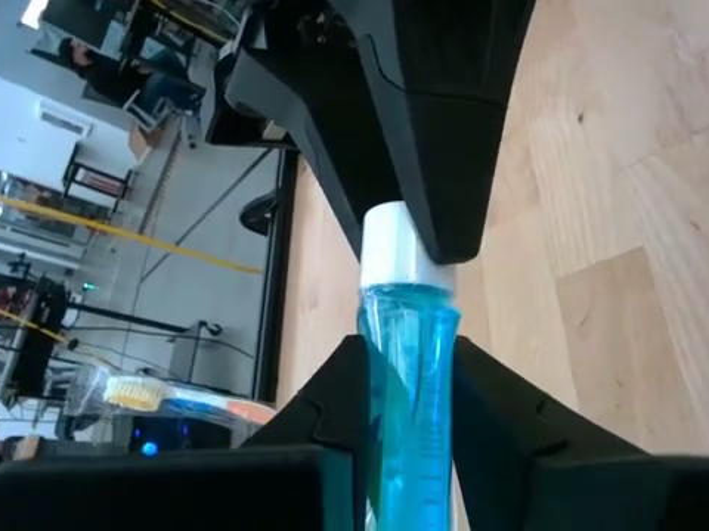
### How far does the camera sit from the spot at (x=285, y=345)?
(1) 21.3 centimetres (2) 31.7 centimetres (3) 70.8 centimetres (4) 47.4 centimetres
4

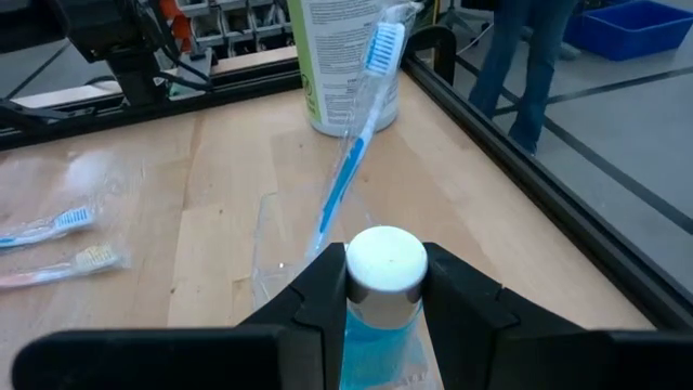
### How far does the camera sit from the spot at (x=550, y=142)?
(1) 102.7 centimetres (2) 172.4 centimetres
2

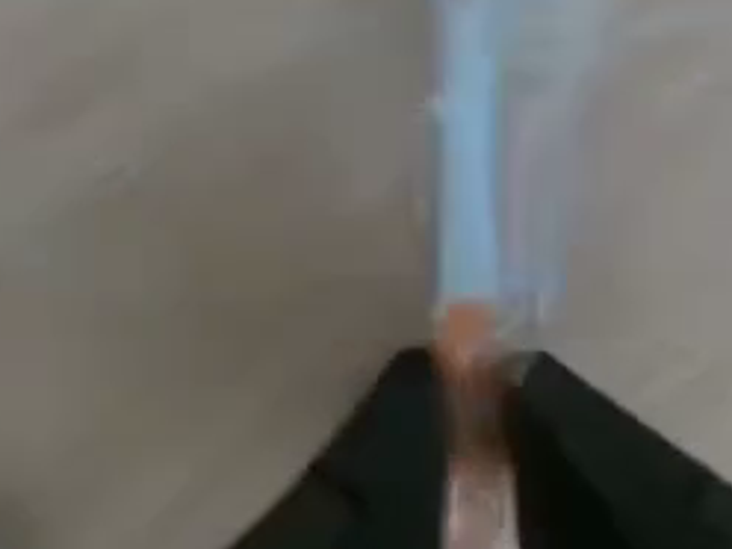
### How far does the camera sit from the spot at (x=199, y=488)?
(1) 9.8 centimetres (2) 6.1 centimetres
1

